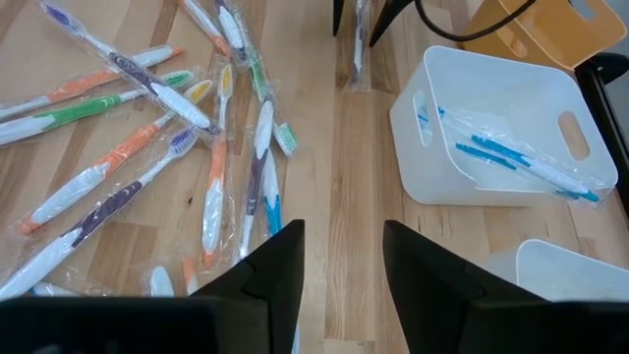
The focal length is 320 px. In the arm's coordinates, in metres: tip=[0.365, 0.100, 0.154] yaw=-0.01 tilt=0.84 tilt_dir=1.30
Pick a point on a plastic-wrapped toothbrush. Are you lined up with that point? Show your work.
Plastic-wrapped toothbrush: at (164, 94)
Where the gripper would land if lowered vertically: (270, 288)
Error right in the picture ≈ -0.102 m
Error up in the picture ≈ 0.148 m
Picture right, in the arm's axes = (cos(yaw), sin(yaw)) = (cos(-0.01), sin(-0.01)) = (1.000, -0.010)
Picture up, in the arm's axes = (-sin(yaw), cos(yaw)) = (0.010, 1.000)
Move = error right * picture right + error up * picture up = -0.102 * (1.000, -0.010) + 0.148 * (0.010, 1.000) = (-0.101, 0.149) m
New position = tip + move = (0.365, 0.100) + (-0.101, 0.149) = (0.264, 0.249) m
Distance to move = sqrt((-0.101)^2 + 0.149^2) = 0.180 m
Lined up (within 0.02 m)? 0.180 >= 0.02, so no
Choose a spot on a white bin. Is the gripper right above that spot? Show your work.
White bin: at (468, 82)
Where the gripper would land if lowered vertically: (270, 288)
Error right in the picture ≈ 0.198 m
Error up in the picture ≈ 0.216 m
Picture right, in the arm's axes = (cos(yaw), sin(yaw)) = (cos(-0.01), sin(-0.01)) = (1.000, -0.010)
Picture up, in the arm's axes = (-sin(yaw), cos(yaw)) = (0.010, 1.000)
Move = error right * picture right + error up * picture up = 0.198 * (1.000, -0.010) + 0.216 * (0.010, 1.000) = (0.200, 0.214) m
New position = tip + move = (0.365, 0.100) + (0.200, 0.214) = (0.565, 0.314) m
Distance to move = sqrt(0.200^2 + 0.214^2) = 0.293 m
Lined up (within 0.02 m)? 0.293 >= 0.02, so no
